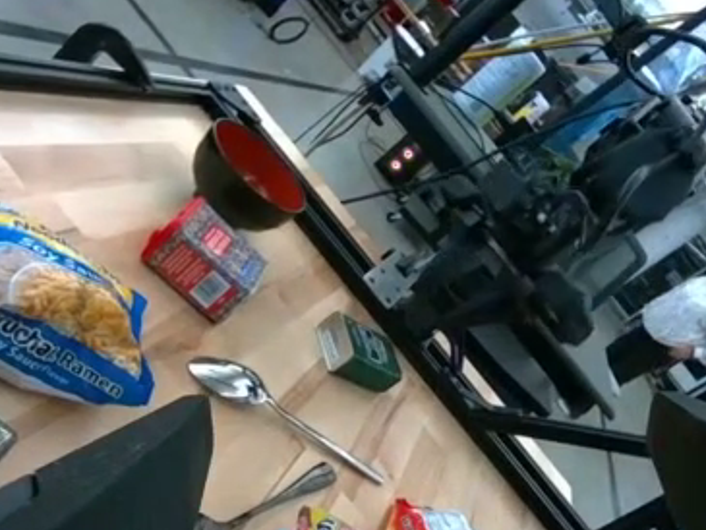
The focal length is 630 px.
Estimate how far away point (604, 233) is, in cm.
51.3
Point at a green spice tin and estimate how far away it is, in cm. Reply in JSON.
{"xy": [356, 349], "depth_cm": 59.9}
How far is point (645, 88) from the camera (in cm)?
93.9
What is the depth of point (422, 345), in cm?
76.8
